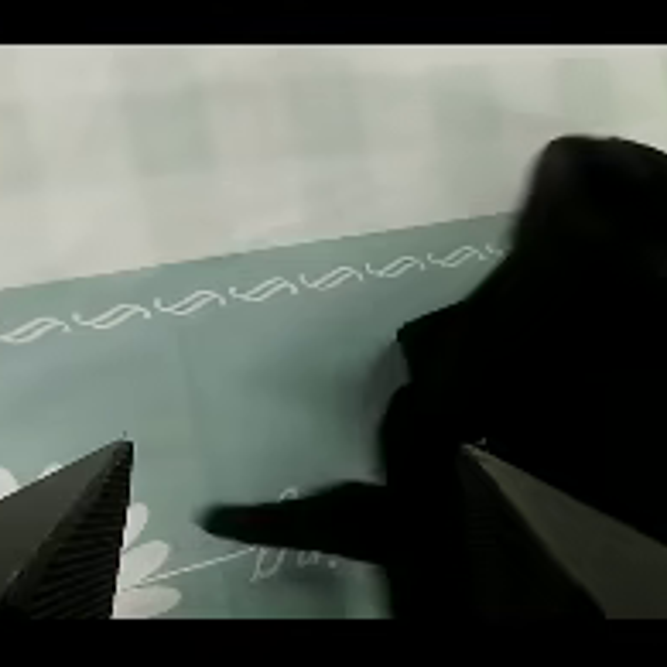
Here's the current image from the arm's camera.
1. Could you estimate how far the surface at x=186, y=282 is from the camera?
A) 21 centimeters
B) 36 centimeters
B)
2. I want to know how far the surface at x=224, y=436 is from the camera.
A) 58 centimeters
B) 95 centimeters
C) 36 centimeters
C)
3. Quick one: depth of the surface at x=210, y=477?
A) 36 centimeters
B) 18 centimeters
A)
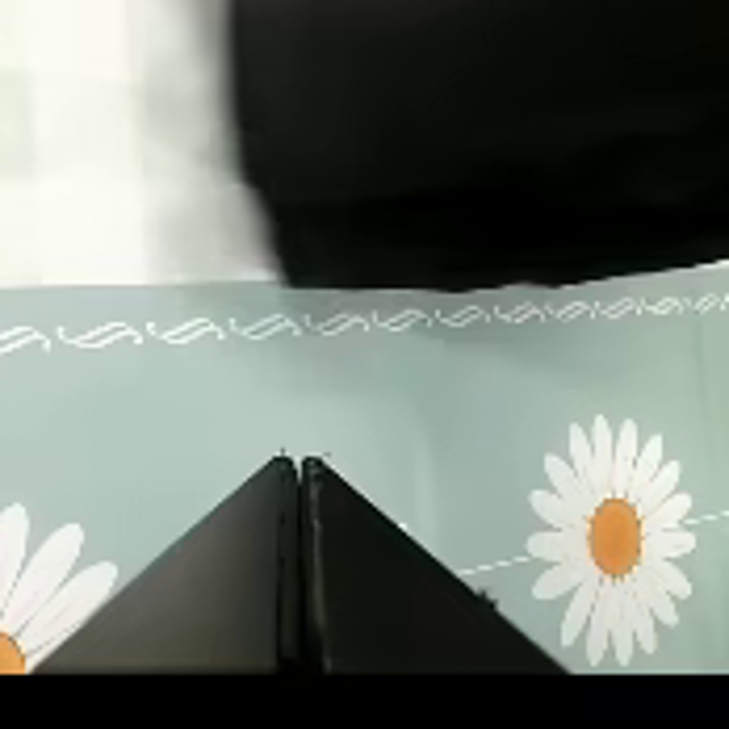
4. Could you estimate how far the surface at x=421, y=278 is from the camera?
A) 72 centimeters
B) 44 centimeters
B)
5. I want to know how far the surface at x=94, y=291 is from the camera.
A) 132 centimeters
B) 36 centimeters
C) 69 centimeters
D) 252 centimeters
B)
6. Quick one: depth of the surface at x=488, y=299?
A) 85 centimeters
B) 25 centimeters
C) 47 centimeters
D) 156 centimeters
C)
